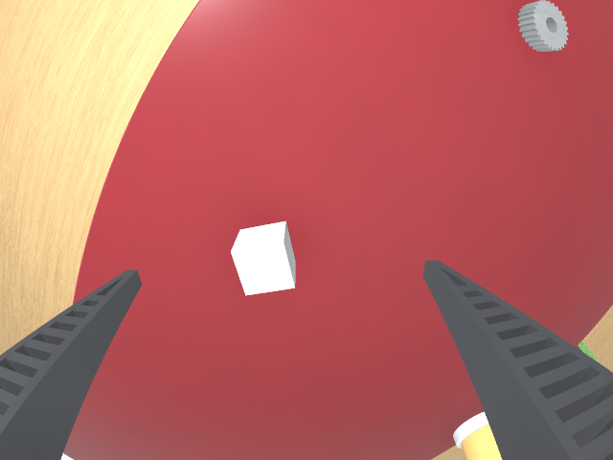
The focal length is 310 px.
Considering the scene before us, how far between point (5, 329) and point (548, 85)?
9.016 ft

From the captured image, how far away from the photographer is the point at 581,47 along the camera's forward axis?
0.490ft

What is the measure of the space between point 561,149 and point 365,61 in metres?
0.18

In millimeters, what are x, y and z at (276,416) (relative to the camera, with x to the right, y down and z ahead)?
(-34, 213, 305)

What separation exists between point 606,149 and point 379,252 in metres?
0.25

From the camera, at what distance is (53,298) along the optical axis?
1216 mm

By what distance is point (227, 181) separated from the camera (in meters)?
0.20

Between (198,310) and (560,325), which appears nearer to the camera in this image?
(198,310)

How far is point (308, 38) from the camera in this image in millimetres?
161

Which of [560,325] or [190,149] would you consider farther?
[560,325]

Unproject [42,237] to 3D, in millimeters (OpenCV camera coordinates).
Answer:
(-1245, 34, 1072)

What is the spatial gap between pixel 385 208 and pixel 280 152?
0.265ft

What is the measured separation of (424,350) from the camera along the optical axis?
26.6 cm

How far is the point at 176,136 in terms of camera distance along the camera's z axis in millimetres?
183

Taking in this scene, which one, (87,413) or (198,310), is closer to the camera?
(198,310)

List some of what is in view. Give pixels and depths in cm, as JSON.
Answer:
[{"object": "cube", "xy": [264, 259], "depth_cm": 18.3}, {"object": "gear", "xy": [538, 29], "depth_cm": 13.5}]

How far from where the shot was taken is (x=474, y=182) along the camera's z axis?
199 millimetres

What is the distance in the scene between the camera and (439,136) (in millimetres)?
186
